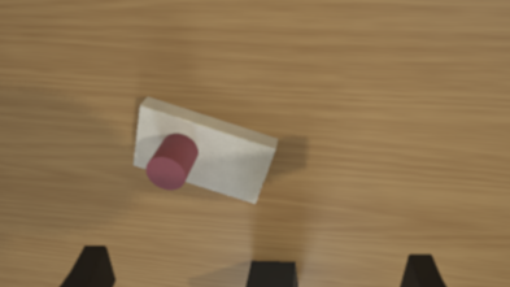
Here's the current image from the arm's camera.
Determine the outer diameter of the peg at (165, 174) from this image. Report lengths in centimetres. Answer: 2.0cm.
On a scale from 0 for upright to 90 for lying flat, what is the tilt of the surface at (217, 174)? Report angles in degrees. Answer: 90 degrees.
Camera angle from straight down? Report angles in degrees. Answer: 34 degrees.
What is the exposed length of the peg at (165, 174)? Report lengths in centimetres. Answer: 2.2cm.
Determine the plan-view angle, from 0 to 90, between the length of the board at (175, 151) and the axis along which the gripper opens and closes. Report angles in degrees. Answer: 16 degrees.
